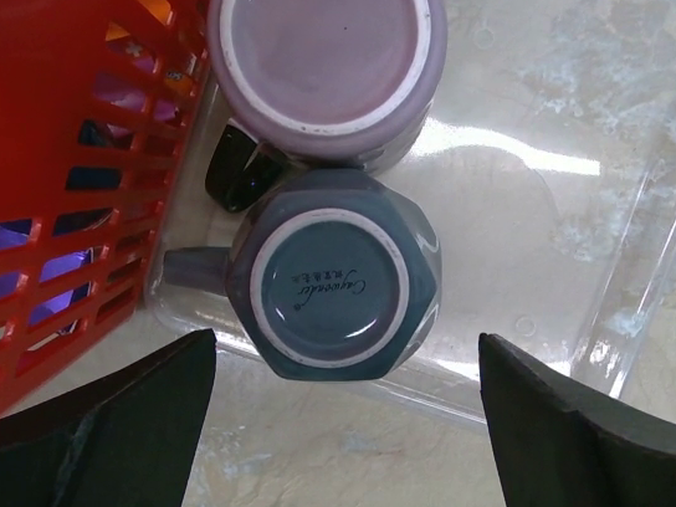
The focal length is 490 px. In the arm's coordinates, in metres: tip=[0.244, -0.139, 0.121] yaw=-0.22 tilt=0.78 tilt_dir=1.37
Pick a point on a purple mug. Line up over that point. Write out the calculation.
Purple mug: pixel (329, 51)
Going straight down, the gripper lands at: (345, 346)
Error right in the image ≈ -0.006 m
Error up in the image ≈ 0.096 m
Image right, in the arm's axes = (cos(yaw), sin(yaw)) = (cos(-0.22), sin(-0.22)) = (0.976, -0.218)
Image up, in the arm's axes = (-sin(yaw), cos(yaw)) = (0.218, 0.976)
Move = error right × image right + error up × image up = -0.006 × (0.976, -0.218) + 0.096 × (0.218, 0.976) = (0.015, 0.095) m
Target = tip + move = (0.244, -0.139) + (0.015, 0.095) = (0.259, -0.044) m
Length of the move = √(0.015² + 0.095²) = 0.096 m
Lined up to begin with (within 0.02 m)? 0.096 ≥ 0.02, so no
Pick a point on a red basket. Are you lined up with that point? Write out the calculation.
Red basket: pixel (42, 20)
Going straight down, the gripper lands at: (345, 346)
Error right in the image ≈ -0.069 m
Error up in the image ≈ 0.084 m
Image right, in the arm's axes = (cos(yaw), sin(yaw)) = (cos(-0.22), sin(-0.22)) = (0.976, -0.218)
Image up, in the arm's axes = (-sin(yaw), cos(yaw)) = (0.218, 0.976)
Move = error right × image right + error up × image up = -0.069 × (0.976, -0.218) + 0.084 × (0.218, 0.976) = (-0.049, 0.097) m
Target = tip + move = (0.244, -0.139) + (-0.049, 0.097) = (0.195, -0.042) m
Length of the move = √((-0.049)² + 0.097²) = 0.109 m
Lined up (within 0.02 m)? 0.109 ≥ 0.02, so no
